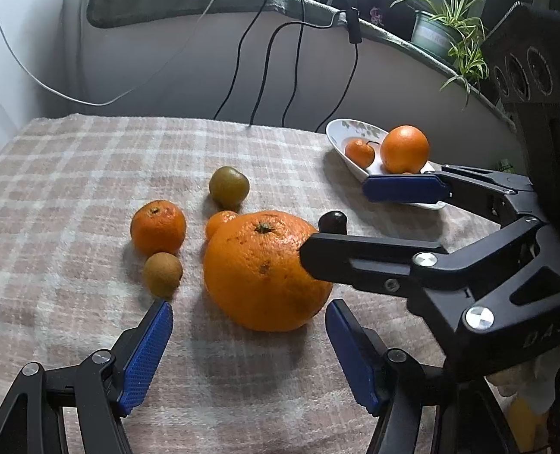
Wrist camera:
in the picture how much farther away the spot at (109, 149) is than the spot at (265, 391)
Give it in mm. around 98 mm
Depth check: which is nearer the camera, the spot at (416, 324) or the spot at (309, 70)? the spot at (416, 324)
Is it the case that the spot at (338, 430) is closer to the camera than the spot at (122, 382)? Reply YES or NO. NO
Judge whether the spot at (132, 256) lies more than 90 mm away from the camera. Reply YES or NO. YES
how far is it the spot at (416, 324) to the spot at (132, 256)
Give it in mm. around 221 mm
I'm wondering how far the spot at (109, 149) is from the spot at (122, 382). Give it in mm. around 244 mm
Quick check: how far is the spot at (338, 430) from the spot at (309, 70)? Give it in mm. around 499 mm
